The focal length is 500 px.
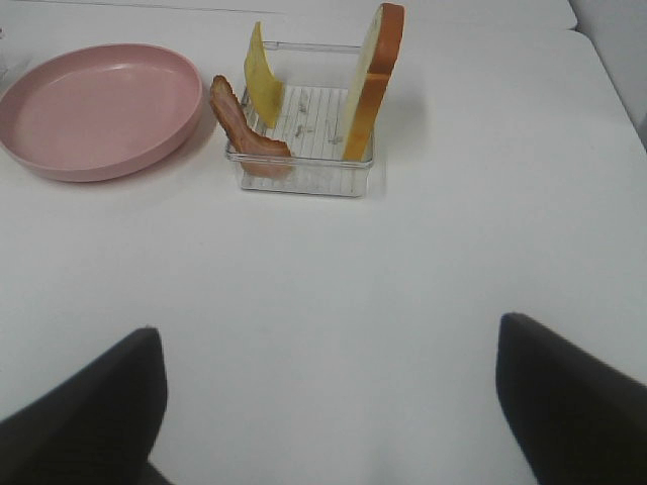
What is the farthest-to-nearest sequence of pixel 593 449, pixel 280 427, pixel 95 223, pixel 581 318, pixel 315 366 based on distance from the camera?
pixel 95 223 → pixel 581 318 → pixel 315 366 → pixel 280 427 → pixel 593 449

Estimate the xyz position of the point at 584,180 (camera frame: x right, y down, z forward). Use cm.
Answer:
(25.6, -4.3, 49.9)

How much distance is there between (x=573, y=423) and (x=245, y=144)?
1.311 ft

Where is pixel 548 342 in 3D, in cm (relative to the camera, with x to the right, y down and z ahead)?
(4.5, 2.3, 10.1)

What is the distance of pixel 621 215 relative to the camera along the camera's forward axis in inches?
18.52

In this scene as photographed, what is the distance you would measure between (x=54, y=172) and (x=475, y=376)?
0.401 metres

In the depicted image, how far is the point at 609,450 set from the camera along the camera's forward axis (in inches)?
3.10

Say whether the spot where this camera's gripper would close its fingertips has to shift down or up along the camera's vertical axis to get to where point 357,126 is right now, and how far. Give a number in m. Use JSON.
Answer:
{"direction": "up", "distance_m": 0.121}

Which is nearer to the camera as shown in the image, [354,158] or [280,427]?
[280,427]

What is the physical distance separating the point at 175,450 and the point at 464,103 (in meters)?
0.453

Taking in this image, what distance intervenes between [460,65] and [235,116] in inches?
12.38

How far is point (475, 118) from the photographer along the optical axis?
0.558 m

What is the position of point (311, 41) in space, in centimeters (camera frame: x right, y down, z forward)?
(-1.5, -23.5, 65.3)

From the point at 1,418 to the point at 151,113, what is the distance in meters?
0.324

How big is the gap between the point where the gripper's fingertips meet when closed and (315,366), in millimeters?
262

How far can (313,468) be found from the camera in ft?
1.077

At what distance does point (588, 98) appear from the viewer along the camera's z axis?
58.3cm

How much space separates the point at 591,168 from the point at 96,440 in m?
0.531

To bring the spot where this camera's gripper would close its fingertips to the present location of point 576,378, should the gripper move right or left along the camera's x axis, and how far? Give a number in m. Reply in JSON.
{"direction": "right", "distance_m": 0.044}

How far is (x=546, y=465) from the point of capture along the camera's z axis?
3.93 inches

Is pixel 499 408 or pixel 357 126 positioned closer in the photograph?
pixel 499 408

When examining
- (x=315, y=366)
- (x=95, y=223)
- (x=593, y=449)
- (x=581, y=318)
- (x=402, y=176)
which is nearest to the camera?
(x=593, y=449)

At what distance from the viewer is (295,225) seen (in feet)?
1.503

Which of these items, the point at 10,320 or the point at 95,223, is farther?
the point at 95,223

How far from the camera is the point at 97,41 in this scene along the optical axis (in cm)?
64.5

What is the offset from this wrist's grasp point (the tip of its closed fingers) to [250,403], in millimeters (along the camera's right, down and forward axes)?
(-51, 94, 234)

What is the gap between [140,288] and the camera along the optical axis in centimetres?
41.4
